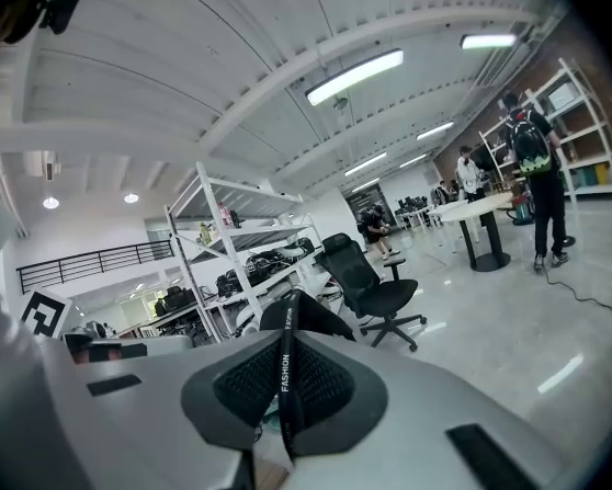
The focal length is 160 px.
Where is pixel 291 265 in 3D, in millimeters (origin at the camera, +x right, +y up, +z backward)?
(-142, -201, -1589)

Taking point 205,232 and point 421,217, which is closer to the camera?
point 205,232

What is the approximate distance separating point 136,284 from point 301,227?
6.89 meters

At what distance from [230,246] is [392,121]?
4011 millimetres

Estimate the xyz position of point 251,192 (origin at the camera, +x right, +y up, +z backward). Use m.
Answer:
(-0.522, 0.518, -1.531)

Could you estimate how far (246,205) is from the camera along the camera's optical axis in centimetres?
179.2

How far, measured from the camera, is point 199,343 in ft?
7.93

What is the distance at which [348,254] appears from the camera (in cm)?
175.9

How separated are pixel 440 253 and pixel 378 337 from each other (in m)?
2.38

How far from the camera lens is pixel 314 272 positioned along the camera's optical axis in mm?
3167

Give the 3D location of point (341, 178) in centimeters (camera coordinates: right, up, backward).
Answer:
(109.4, 202.0, -484.9)

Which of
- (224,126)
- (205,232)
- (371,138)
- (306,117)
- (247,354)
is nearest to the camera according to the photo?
(247,354)

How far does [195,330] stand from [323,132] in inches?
181.56

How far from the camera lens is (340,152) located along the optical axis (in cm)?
367.7

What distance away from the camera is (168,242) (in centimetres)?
591.9

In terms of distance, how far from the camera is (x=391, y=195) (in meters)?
5.22

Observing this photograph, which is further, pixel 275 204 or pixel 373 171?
pixel 373 171

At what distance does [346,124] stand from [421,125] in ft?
8.18

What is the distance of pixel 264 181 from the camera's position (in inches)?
117.90

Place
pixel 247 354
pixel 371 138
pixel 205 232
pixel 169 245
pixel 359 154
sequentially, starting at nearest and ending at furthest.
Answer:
pixel 247 354
pixel 205 232
pixel 371 138
pixel 359 154
pixel 169 245

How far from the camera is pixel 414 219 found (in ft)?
16.54

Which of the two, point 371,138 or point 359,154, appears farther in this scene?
point 359,154

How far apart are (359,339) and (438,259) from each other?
2.11m
